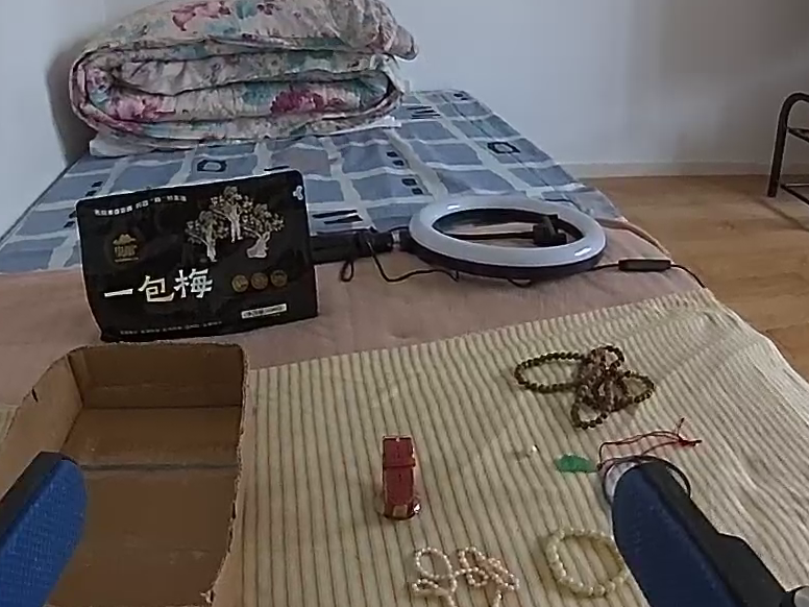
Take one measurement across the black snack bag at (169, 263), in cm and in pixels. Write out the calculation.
Physical size ~ 23.3 cm
Opposite edges: (84, 275), (310, 244)
Size in pixels = sqrt((310 - 84)**2 + (275 - 244)**2) = 228 px
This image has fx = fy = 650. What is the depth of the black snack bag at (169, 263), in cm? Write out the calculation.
Distance from the camera = focal length * physical size / size in pixels = 650 * 23.3 / 228 = 66.4 cm
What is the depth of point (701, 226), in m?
1.640
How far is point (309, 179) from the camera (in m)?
1.125
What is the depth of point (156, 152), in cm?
133.2
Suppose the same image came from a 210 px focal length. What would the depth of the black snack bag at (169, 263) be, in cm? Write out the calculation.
Distance from the camera = focal length * physical size / size in pixels = 210 * 23.3 / 228 = 21.5 cm
